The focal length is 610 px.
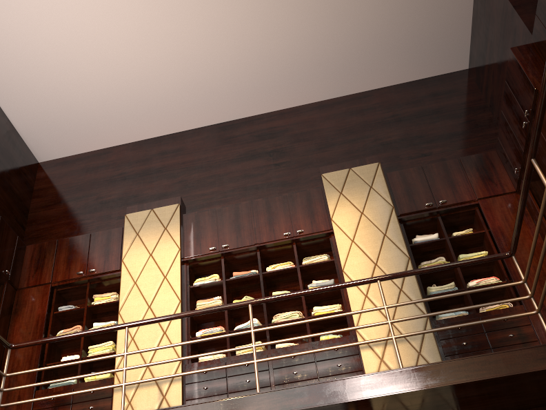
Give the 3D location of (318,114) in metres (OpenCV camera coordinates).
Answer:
(0.55, -1.08, 7.33)

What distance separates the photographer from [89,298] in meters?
6.00

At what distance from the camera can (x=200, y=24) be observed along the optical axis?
646 centimetres

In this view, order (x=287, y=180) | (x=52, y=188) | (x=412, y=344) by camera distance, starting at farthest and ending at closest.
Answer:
(x=52, y=188) → (x=287, y=180) → (x=412, y=344)

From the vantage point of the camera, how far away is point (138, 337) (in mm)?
5434

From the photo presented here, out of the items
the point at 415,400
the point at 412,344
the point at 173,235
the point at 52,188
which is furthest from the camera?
the point at 52,188

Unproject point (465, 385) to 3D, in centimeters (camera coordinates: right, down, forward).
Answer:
(123, 115, 398)

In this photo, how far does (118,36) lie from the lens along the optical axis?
6.45 meters

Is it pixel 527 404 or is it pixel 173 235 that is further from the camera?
pixel 173 235

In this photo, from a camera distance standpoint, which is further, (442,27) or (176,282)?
(442,27)

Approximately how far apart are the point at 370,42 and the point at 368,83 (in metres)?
0.59

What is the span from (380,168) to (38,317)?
3.65 metres

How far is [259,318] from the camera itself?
227 inches

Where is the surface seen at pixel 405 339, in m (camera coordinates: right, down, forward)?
(1.06, 1.08, 4.99)

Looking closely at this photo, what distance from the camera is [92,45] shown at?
6495mm

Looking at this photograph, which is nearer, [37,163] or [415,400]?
[415,400]

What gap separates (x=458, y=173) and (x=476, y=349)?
182cm

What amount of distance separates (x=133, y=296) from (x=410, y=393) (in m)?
2.81

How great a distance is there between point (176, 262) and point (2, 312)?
5.63 feet

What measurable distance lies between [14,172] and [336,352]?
4.35 meters

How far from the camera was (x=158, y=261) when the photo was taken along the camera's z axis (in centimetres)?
592

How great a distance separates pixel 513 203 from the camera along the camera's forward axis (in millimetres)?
5666

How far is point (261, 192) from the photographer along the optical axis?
6731mm
